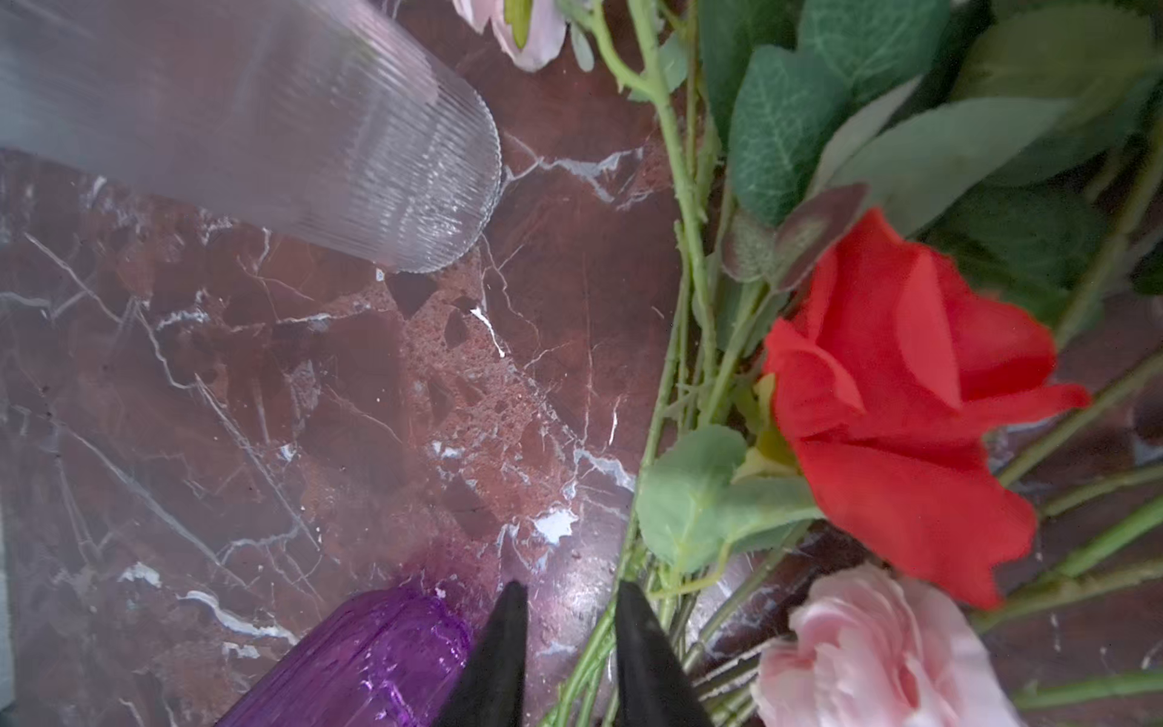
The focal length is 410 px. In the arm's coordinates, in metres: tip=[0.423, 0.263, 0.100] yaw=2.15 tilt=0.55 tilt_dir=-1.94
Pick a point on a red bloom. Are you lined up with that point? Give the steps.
Red bloom: pixel (906, 365)
Where the gripper would land: (632, 484)
Offset right in the image ≈ 0.071 m
Offset up in the image ≈ 0.050 m
Image right, in the arm's axes = (cos(yaw), sin(yaw)) = (cos(2.15), sin(2.15)) = (-0.547, 0.837)
Image up, in the arm's axes = (-sin(yaw), cos(yaw)) = (-0.837, -0.547)
Move = offset right · image right + offset up · image up = 0.071 · (-0.547, 0.837) + 0.050 · (-0.837, -0.547) = (-0.081, 0.032) m
Goal = tip + move = (0.423, 0.263) + (-0.081, 0.032) = (0.342, 0.295) m
Length of the move = √((-0.081)² + 0.032²) = 0.087 m
Lined up (within 0.02 m)? 0.087 ≥ 0.02, so no
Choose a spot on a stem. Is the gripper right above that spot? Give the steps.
Stem: pixel (1036, 450)
Where the gripper would land: (632, 484)
Offset right in the image ≈ 0.129 m
Offset up in the image ≈ 0.024 m
Image right, in the arm's axes = (cos(yaw), sin(yaw)) = (cos(2.15), sin(2.15)) = (-0.547, 0.837)
Image up, in the arm's axes = (-sin(yaw), cos(yaw)) = (-0.837, -0.547)
Move = offset right · image right + offset up · image up = 0.129 · (-0.547, 0.837) + 0.024 · (-0.837, -0.547) = (-0.091, 0.095) m
Goal = tip + move = (0.423, 0.263) + (-0.091, 0.095) = (0.332, 0.358) m
Length of the move = √((-0.091)² + 0.095²) = 0.132 m
Lined up (within 0.02 m)? 0.132 ≥ 0.02, so no
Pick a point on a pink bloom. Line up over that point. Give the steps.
Pink bloom: pixel (886, 662)
Where the gripper would land: (632, 484)
Offset right in the image ≈ 0.074 m
Offset up in the image ≈ -0.020 m
Image right, in the arm's axes = (cos(yaw), sin(yaw)) = (cos(2.15), sin(2.15)) = (-0.547, 0.837)
Image up, in the arm's axes = (-sin(yaw), cos(yaw)) = (-0.837, -0.547)
Move = offset right · image right + offset up · image up = 0.074 · (-0.547, 0.837) + (-0.020) · (-0.837, -0.547) = (-0.024, 0.073) m
Goal = tip + move = (0.423, 0.263) + (-0.024, 0.073) = (0.399, 0.336) m
Length of the move = √((-0.024)² + 0.073²) = 0.077 m
Lined up to begin with (within 0.02 m)? 0.077 ≥ 0.02, so no
